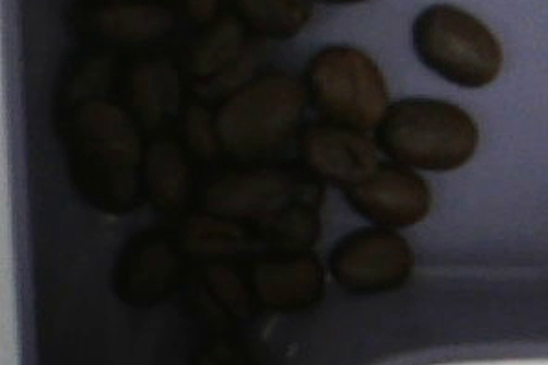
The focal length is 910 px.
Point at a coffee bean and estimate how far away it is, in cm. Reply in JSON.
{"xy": [430, 136], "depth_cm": 11.8}
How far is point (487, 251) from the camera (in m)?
0.127
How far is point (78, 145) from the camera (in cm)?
11.4
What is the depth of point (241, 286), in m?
0.121
